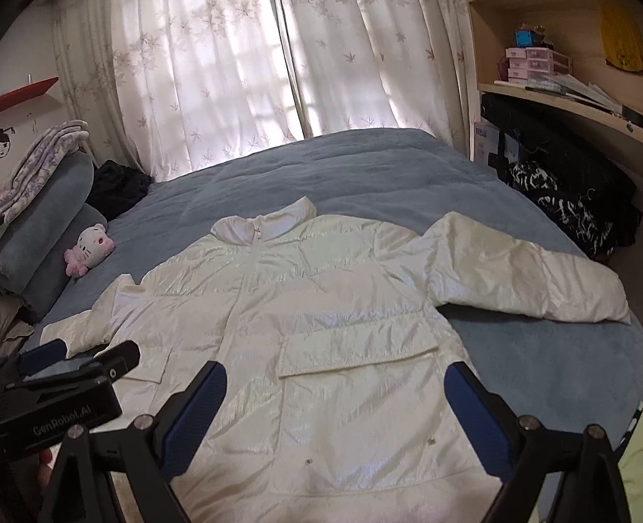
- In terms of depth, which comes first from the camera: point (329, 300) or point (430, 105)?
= point (329, 300)
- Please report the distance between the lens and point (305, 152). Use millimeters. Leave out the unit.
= 1106
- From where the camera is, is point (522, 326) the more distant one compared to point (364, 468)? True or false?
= true
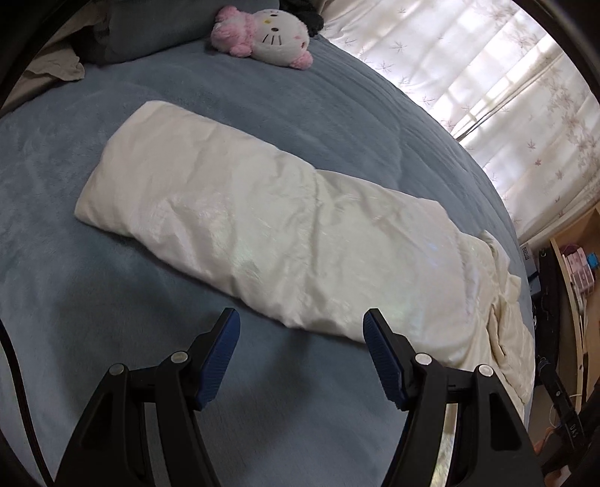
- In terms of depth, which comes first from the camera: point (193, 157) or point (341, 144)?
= point (193, 157)
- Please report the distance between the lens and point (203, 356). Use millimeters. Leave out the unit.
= 73
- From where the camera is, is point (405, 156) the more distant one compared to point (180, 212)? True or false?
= true
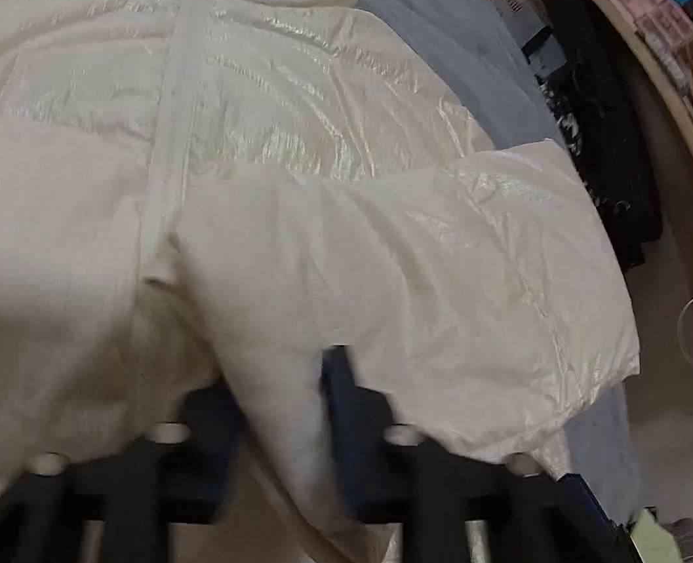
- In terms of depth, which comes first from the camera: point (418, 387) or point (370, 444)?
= point (370, 444)
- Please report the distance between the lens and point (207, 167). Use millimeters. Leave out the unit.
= 160
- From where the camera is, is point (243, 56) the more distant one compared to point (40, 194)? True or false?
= true
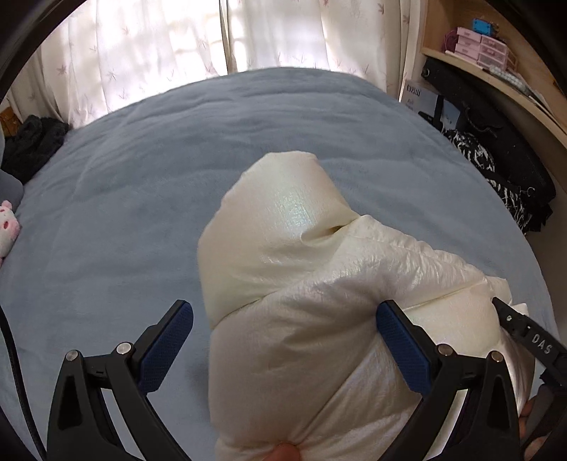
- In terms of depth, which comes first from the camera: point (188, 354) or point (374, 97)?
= point (188, 354)
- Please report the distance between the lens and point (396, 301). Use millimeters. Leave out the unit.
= 112
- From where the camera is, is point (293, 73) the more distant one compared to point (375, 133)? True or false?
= true
